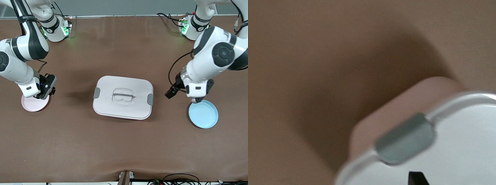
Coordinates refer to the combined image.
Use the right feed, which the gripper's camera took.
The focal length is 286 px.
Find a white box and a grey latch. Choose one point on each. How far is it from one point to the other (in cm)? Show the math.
White box: at (471, 180), depth ≈ 32.1 cm
Grey latch: at (404, 139), depth ≈ 29.9 cm
Difference across the image ≈ 9.6 cm
Depth difference = 32.1 - 29.9 = 2.2 cm
Distance = √(difference across the image² + depth difference²) = √(9.6² + 2.2²) = 9.8 cm
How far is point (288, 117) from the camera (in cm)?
46.4
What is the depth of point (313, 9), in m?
0.408
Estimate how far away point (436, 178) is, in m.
0.320
